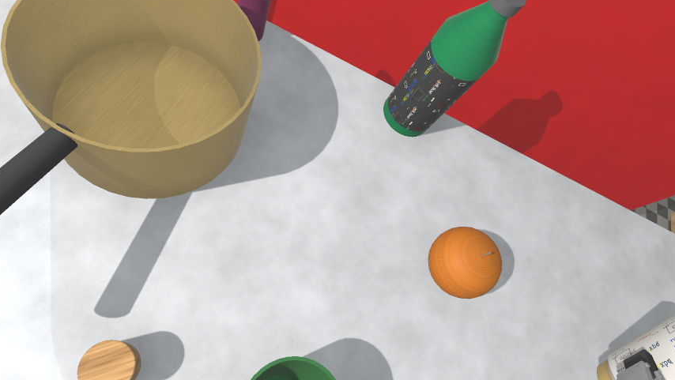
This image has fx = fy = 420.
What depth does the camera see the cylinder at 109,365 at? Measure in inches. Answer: 13.0 in
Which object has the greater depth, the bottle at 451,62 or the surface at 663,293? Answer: the surface at 663,293
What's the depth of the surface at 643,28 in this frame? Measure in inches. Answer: 25.2 in
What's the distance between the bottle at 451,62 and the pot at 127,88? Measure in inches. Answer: 13.6 in
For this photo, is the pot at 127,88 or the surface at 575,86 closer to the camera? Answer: the pot at 127,88
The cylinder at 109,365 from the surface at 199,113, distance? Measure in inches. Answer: 10.4 in
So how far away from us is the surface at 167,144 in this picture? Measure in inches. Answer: 17.6 in
